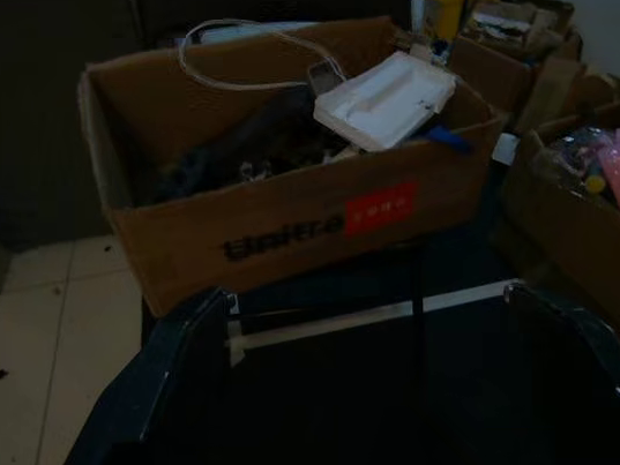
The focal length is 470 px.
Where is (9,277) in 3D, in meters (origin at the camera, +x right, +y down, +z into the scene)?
(-0.696, 0.105, 1.124)

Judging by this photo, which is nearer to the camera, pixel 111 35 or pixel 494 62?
pixel 111 35

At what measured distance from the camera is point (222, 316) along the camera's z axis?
0.105m

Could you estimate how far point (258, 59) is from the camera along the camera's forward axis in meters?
0.675

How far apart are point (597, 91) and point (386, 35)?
667 mm

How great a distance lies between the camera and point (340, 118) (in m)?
0.516

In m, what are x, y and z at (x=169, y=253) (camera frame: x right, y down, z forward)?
(-0.141, 0.021, 0.482)

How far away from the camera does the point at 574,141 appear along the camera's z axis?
0.789m

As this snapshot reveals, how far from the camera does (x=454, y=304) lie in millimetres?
986

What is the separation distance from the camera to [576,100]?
3.514ft

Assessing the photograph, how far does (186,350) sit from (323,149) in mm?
530

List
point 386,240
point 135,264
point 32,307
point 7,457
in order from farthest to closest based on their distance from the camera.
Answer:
point 32,307 > point 7,457 > point 386,240 > point 135,264

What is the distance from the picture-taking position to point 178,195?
0.527 m

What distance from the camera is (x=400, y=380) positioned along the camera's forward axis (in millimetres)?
876

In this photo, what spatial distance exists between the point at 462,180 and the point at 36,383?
0.885m

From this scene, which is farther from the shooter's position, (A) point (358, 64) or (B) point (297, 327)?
(B) point (297, 327)

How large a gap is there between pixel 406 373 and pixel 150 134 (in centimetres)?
61.5

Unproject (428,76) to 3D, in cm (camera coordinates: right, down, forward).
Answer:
(15.2, -19.9, 59.3)

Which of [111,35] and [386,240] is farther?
[111,35]

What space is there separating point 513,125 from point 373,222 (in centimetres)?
83.9

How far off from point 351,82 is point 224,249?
249 mm

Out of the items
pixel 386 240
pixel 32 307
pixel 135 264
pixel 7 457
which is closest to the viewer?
pixel 135 264

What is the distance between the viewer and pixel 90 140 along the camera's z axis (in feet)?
1.661
